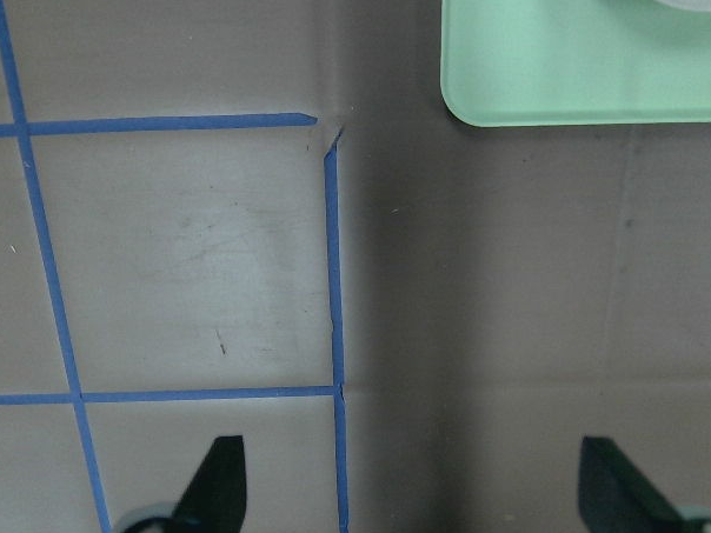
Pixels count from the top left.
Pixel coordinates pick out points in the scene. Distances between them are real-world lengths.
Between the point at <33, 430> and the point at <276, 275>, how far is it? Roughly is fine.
28 cm

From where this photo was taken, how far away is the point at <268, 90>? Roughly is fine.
42 cm

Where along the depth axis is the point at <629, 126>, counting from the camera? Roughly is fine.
43 cm

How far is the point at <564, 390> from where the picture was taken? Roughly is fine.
50 cm

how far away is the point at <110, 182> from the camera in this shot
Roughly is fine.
44 cm

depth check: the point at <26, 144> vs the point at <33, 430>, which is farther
the point at <33, 430>

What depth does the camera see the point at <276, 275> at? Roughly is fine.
46 cm

